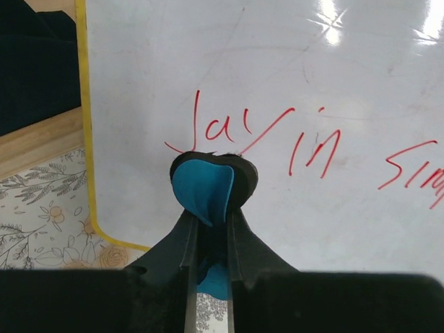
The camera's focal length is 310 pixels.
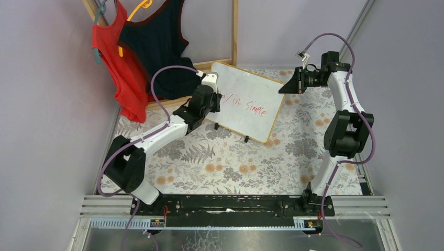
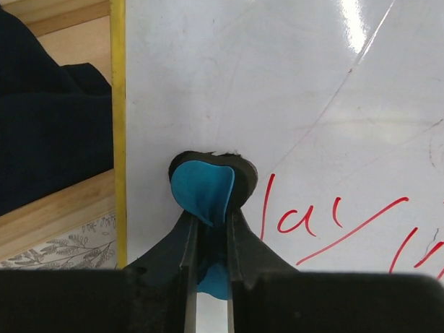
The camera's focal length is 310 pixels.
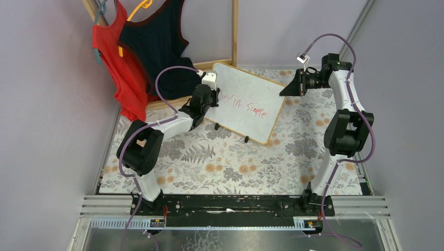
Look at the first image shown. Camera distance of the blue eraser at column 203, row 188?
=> 120 mm.
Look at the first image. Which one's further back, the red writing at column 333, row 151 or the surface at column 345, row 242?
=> The surface at column 345, row 242.
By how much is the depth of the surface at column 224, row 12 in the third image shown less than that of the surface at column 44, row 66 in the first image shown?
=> 180 mm.
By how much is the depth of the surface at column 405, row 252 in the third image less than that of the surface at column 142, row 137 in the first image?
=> 51 mm.
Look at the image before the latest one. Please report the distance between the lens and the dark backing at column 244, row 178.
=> 123 mm.
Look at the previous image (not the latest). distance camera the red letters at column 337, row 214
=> 147 mm.
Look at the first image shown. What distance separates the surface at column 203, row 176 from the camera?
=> 120 mm.
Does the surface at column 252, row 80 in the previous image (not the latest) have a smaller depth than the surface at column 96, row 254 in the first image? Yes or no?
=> Yes.
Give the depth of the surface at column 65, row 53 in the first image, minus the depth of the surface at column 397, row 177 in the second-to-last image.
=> 160 mm.
